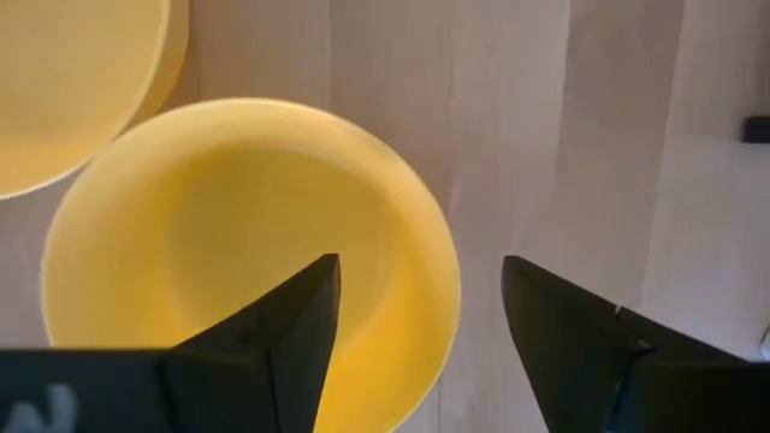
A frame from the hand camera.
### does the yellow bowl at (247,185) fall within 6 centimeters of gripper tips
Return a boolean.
false

